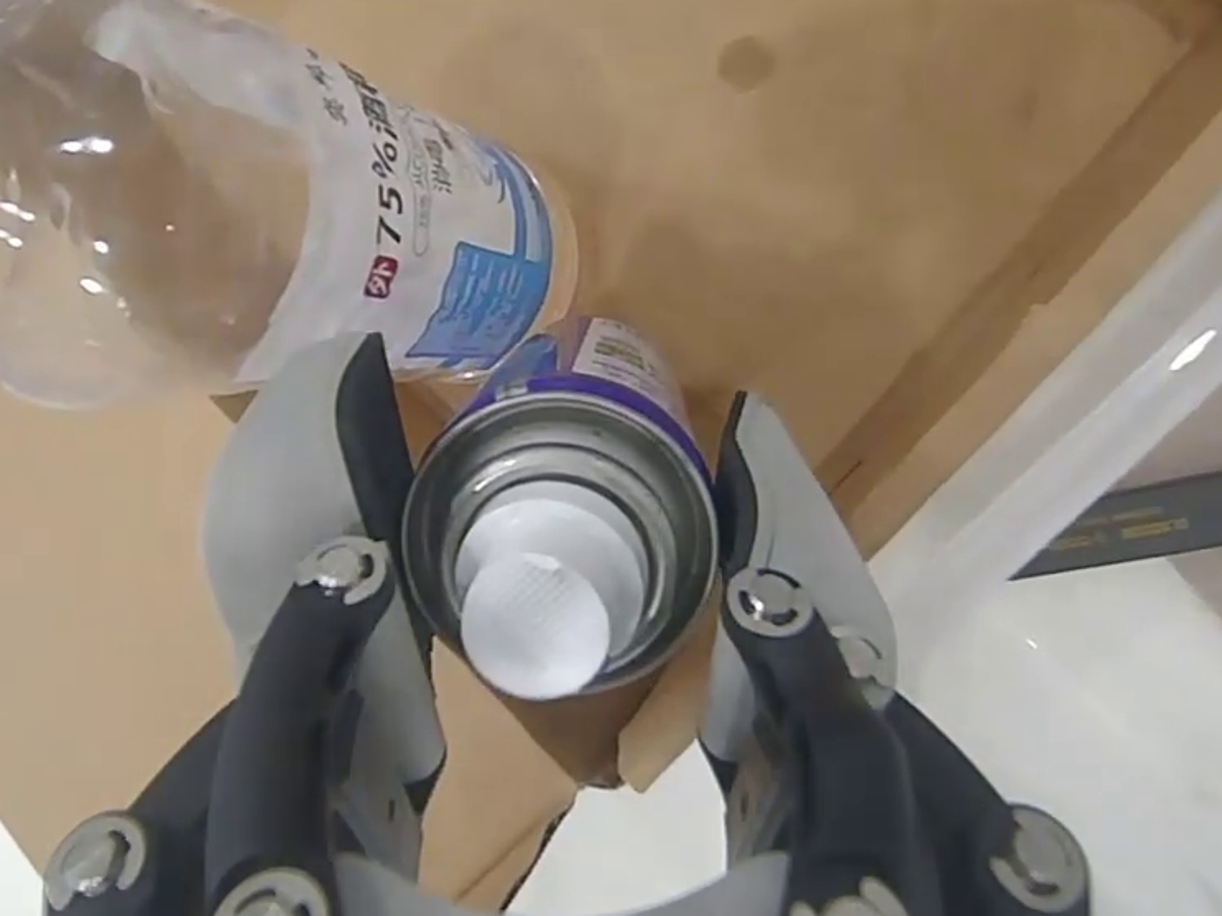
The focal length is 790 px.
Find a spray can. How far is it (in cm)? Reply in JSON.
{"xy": [556, 530], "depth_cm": 10.1}
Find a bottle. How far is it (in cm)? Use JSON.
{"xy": [125, 191], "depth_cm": 9.8}
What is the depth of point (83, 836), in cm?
7.2
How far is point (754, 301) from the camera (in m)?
0.21
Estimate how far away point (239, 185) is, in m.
0.11
